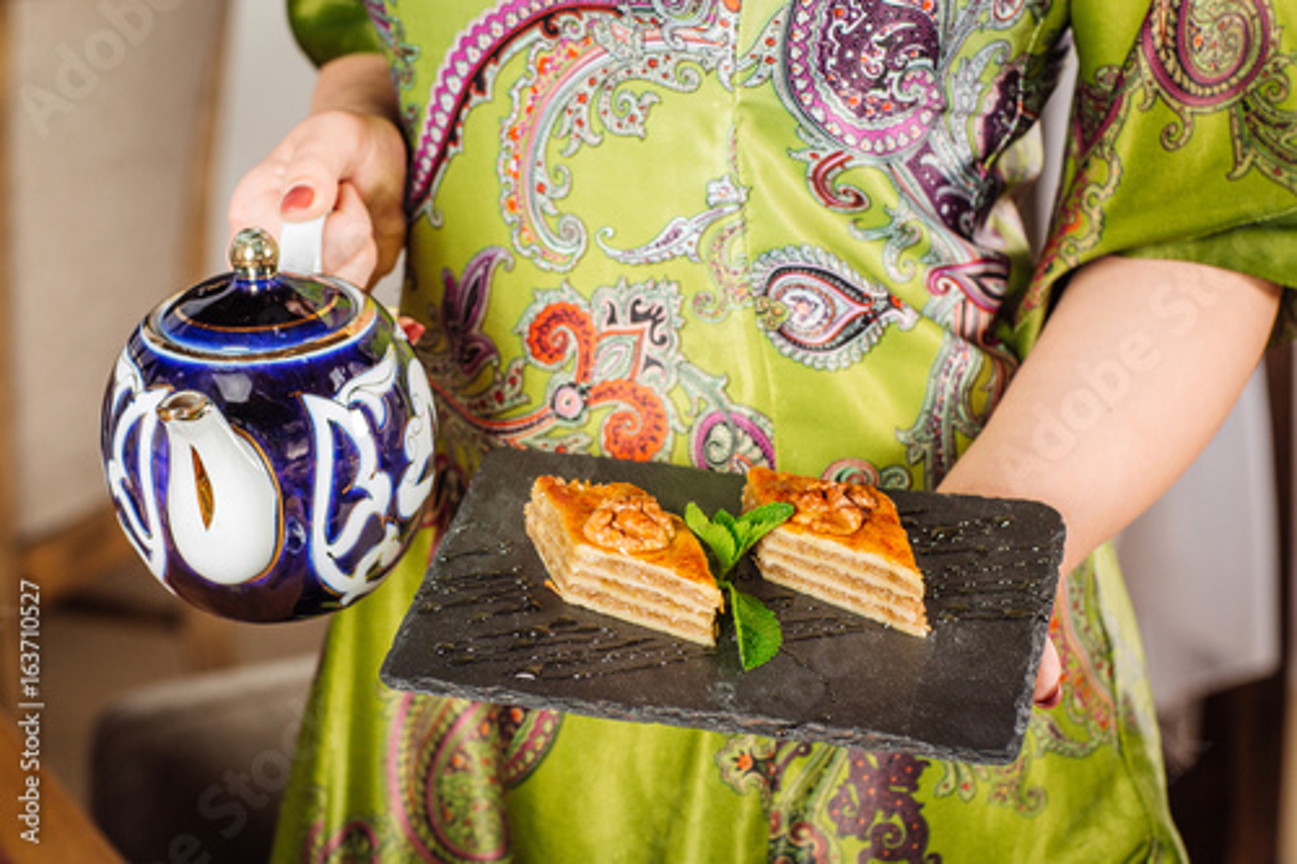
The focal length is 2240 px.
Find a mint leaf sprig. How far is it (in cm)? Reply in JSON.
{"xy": [725, 561], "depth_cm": 94.6}
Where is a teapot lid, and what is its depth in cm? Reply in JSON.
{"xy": [258, 310], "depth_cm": 89.4}
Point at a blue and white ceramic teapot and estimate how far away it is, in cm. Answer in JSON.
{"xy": [268, 437], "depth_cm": 87.1}
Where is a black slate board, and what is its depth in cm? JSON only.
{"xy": [709, 688], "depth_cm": 88.1}
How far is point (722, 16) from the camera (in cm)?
93.2
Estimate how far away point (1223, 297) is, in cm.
95.4
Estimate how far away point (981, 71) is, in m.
0.959
